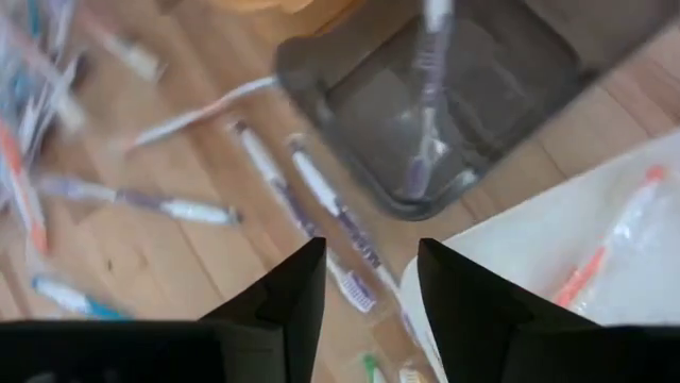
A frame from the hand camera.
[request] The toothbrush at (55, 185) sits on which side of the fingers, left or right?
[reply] Left
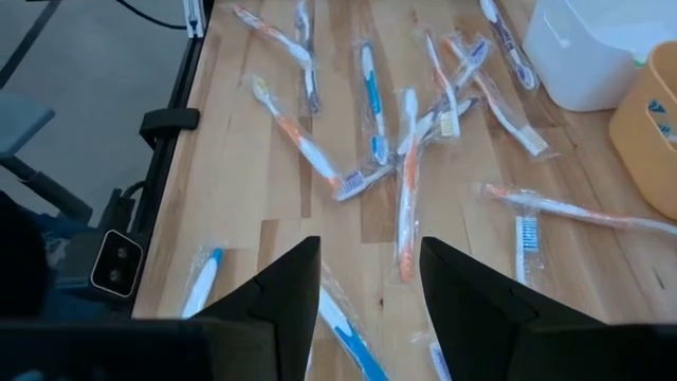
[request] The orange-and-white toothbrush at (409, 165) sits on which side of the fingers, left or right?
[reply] Right
